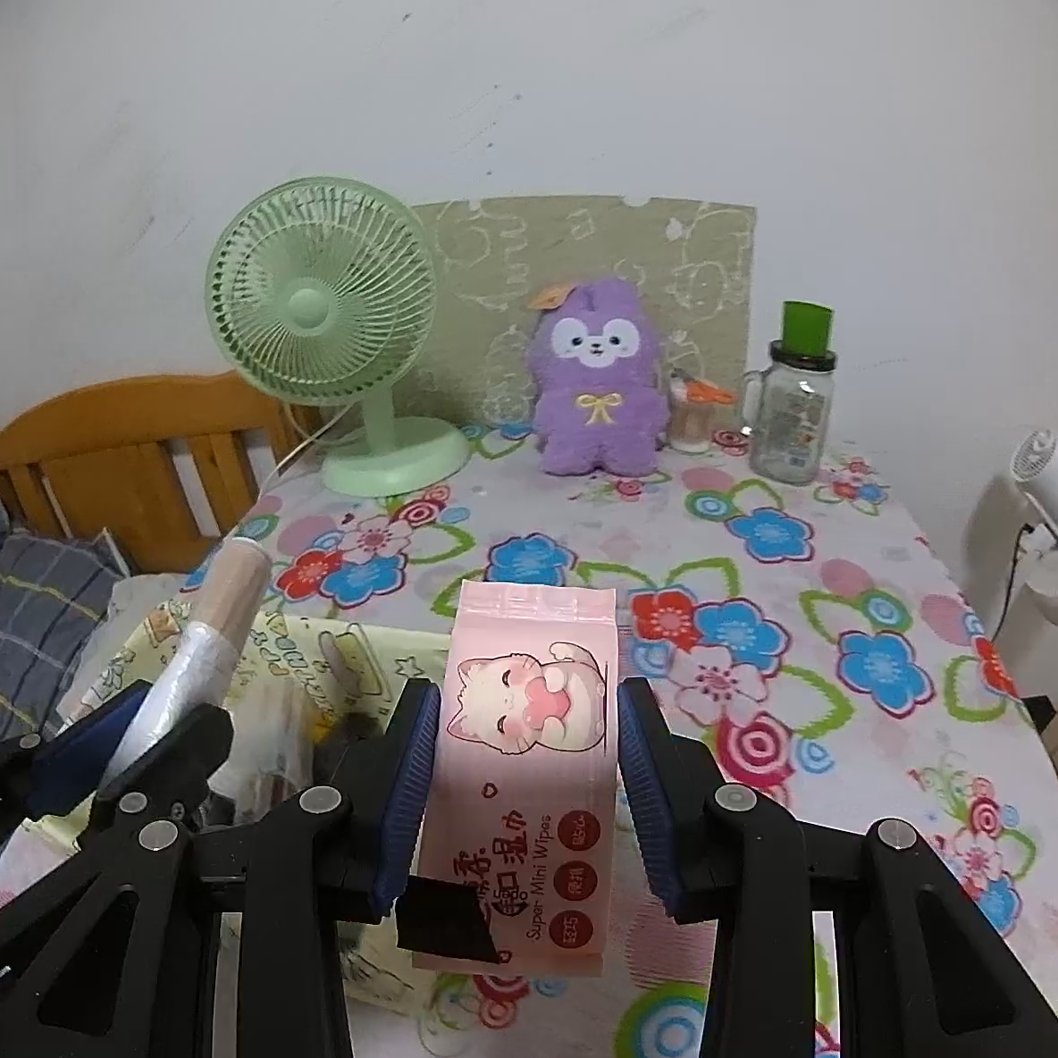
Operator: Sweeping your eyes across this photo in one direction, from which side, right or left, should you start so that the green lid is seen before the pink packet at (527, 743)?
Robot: Right
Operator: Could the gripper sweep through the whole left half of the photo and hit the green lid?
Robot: No
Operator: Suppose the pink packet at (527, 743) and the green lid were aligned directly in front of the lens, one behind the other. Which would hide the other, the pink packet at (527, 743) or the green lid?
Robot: The pink packet
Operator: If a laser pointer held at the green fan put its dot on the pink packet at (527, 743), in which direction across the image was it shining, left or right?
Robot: Right
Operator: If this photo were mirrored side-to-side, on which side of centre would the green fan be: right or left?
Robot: Right
